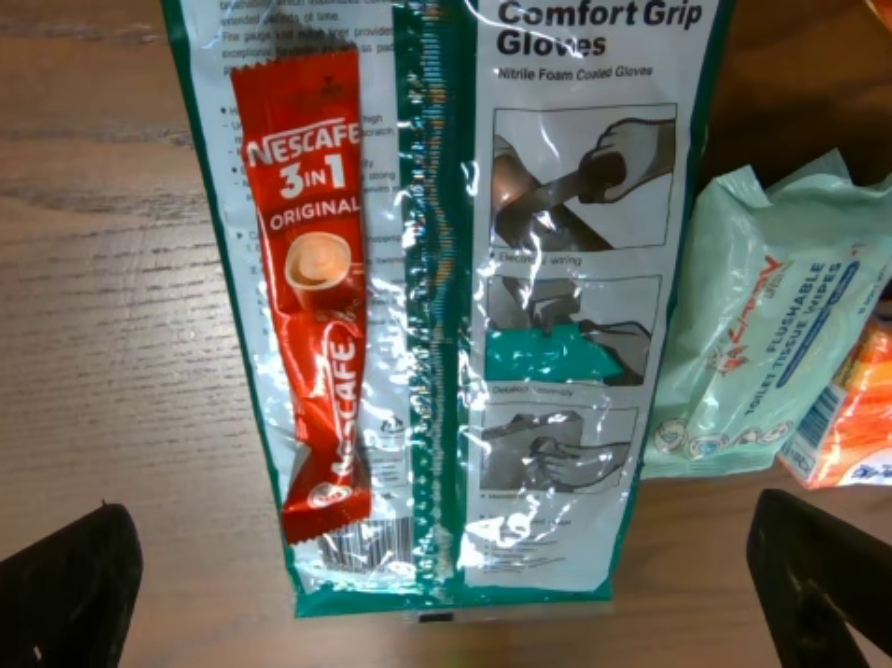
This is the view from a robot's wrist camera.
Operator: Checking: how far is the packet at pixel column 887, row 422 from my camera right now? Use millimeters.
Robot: The depth is 216 millimeters.
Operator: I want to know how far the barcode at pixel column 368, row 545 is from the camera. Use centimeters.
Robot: The camera is 23.4 centimeters from the barcode at pixel column 368, row 545.
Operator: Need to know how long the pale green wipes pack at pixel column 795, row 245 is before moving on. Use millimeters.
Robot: 125 millimeters, roughly.
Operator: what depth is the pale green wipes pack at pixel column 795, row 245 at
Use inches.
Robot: 6.6 inches, roughly.
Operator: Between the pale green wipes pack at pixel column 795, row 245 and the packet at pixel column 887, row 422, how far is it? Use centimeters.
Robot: About 9.7 centimeters apart.
